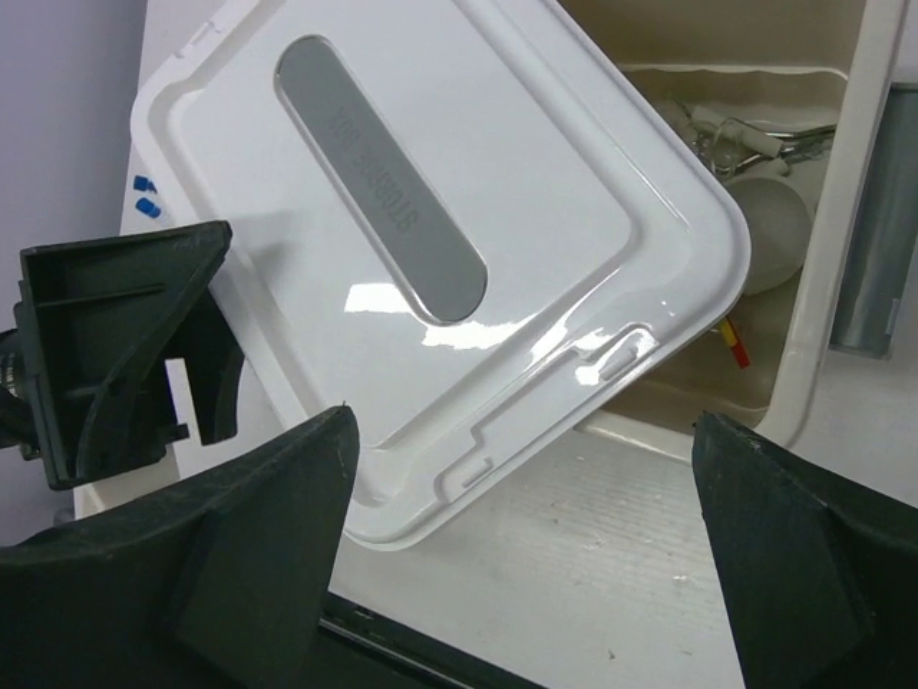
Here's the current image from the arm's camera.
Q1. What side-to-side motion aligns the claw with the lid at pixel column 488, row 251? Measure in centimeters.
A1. 1.6 left

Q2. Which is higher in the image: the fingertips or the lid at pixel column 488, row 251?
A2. the lid at pixel column 488, row 251

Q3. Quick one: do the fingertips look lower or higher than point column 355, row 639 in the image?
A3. higher

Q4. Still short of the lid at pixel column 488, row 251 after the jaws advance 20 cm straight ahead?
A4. no

